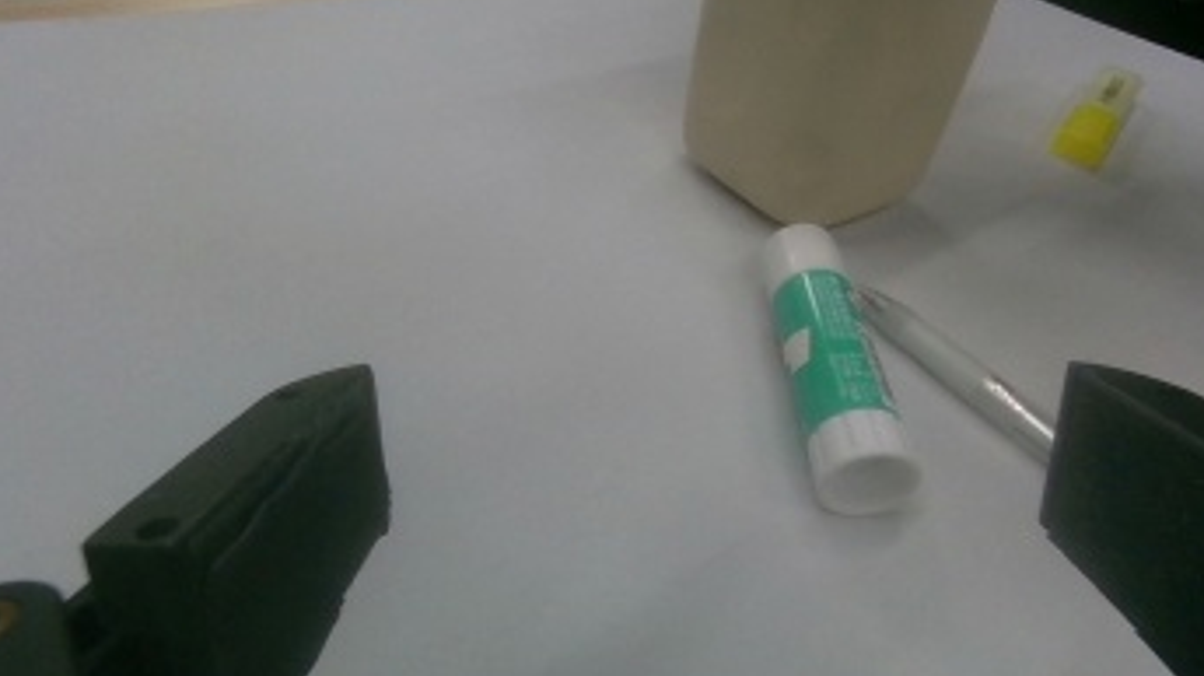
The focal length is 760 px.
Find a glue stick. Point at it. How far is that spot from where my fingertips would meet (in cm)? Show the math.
Where the fingertips would meet: at (705, 401), depth ≈ 11.4 cm
Glue stick: at (838, 380), depth ≈ 19.6 cm
Forward = object depth − fingertip depth = 19.6 − 11.4 = 8.2 cm
Right of the fingertips ≈ 4.1 cm
Down from the fingertips ≈ 0.0 cm
Total distance = √(forward² + right² + down²) = √(8.2² + 4.1² + 0.0²) = 9.2 cm
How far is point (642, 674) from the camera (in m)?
0.16
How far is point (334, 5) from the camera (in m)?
0.39
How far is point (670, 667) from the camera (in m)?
0.16
